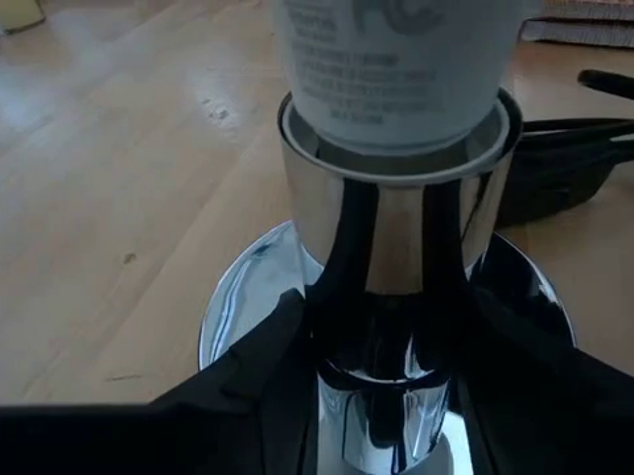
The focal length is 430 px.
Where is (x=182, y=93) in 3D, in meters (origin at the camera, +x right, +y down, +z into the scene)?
(-0.080, -0.087, 0.264)

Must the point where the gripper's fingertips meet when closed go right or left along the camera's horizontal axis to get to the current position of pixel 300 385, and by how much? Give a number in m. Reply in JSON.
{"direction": "left", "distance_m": 0.021}

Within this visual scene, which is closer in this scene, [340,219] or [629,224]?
[340,219]

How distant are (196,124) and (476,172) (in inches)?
7.78

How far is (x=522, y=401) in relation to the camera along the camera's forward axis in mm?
71

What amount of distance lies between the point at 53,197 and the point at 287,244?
0.122m

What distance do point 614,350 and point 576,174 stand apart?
6.7 centimetres

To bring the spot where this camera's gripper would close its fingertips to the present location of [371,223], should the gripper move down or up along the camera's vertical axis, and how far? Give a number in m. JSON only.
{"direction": "up", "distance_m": 0.022}

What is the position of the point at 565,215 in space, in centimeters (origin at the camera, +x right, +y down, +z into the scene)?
(9.7, -0.9, 15.9)

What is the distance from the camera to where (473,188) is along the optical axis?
0.224ft

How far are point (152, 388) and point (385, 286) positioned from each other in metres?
0.084

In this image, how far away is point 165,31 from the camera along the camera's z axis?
0.346 m

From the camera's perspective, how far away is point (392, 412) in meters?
0.095

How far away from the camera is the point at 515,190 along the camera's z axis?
0.150 metres

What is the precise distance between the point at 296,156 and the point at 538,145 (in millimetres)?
119

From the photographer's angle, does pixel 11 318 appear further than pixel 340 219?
Yes

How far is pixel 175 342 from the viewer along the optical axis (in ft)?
0.453

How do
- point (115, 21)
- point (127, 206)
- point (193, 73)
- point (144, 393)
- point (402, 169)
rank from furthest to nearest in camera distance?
point (115, 21) > point (193, 73) > point (127, 206) > point (144, 393) > point (402, 169)

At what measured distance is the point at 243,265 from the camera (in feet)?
0.484

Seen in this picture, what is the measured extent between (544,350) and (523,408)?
0.011 metres

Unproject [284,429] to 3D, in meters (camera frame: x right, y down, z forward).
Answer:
(-0.005, 0.032, 0.072)

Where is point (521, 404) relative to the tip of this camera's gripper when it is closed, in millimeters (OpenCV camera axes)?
(18, 9, -36)

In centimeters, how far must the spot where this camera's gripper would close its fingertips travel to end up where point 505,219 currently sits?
7.6

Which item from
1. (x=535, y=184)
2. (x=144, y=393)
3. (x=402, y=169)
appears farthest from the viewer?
(x=535, y=184)

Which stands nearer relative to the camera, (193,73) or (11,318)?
(11,318)

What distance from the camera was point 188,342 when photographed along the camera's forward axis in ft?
0.451

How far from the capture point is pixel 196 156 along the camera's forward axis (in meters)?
0.213
